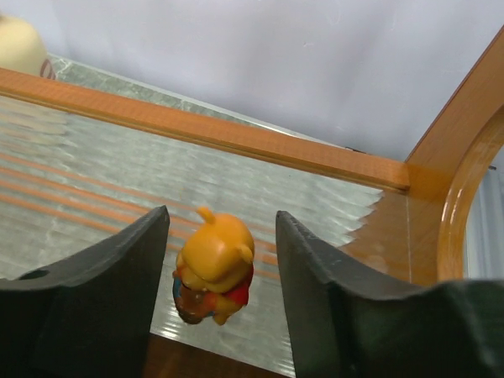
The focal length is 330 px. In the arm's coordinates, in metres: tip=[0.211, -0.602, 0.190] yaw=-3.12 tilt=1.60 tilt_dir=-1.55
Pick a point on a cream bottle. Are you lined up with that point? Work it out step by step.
Cream bottle: at (0, 38)
Spot straight below the gripper: (211, 329)
Gap right in the picture ≈ -0.213 m
Gap up in the picture ≈ 0.214 m
Picture right, in the arm's axes = (cos(yaw), sin(yaw)) = (cos(-3.12), sin(-3.12)) = (-1.000, -0.022)
Picture up, in the arm's axes = (-sin(yaw), cos(yaw)) = (0.022, -1.000)
Move = gap right × picture right + gap up × picture up = -0.213 × (-1.000, -0.022) + 0.214 × (0.022, -1.000) = (0.218, -0.209) m
New position = tip + move = (0.211, -0.602) + (0.218, -0.209) = (0.429, -0.811) m
Length of the move = √(0.218² + (-0.209)²) = 0.302 m
Lined up (within 0.02 m)? 0.302 ≥ 0.02, so no
